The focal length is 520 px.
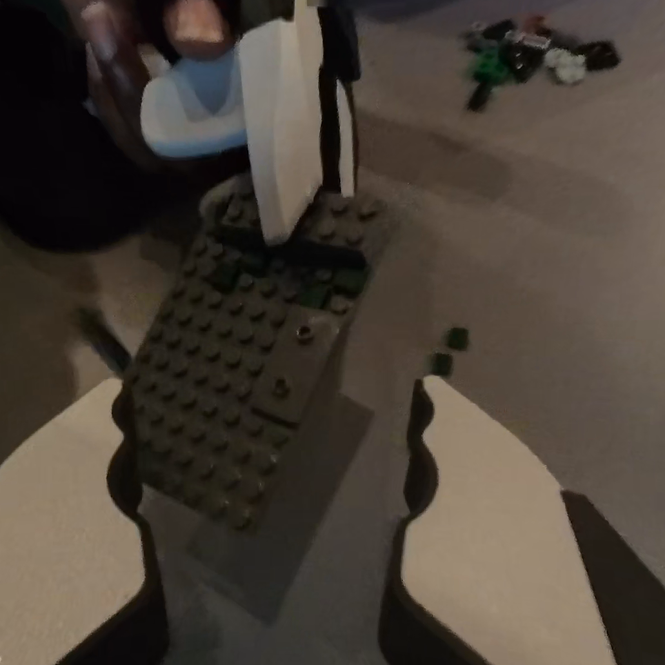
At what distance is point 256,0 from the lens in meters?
0.153

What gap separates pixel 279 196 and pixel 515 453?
87 mm

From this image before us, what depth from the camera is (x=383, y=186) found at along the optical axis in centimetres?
27.9

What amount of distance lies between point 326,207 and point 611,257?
0.168 meters

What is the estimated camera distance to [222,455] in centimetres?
11.7

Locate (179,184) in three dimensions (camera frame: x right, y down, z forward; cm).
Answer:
(-7.8, -7.1, 26.5)

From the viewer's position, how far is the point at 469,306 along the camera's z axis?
0.806ft

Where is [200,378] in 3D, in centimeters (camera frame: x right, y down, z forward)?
(-3.7, 1.3, 13.8)

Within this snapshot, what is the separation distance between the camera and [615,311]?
0.247 m

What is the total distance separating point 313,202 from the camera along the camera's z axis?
154 mm

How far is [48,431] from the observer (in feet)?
0.315

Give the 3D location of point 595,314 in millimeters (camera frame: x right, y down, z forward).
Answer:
(113, -5, 246)

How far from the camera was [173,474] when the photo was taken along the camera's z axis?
11.5cm

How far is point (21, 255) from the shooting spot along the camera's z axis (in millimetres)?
251
